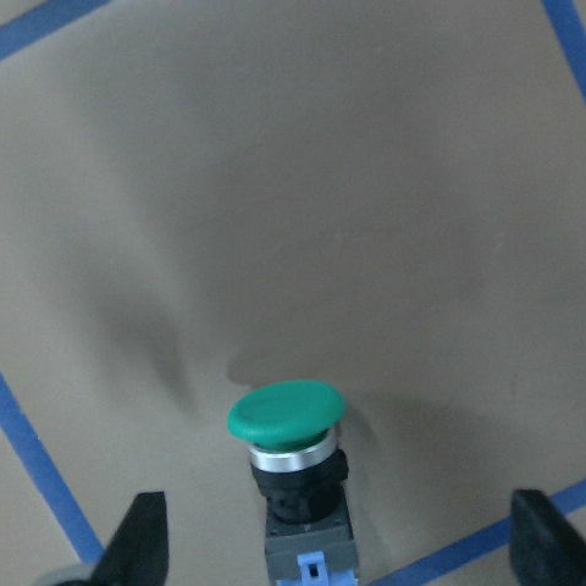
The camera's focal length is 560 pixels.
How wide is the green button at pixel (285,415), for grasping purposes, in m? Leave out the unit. 0.037
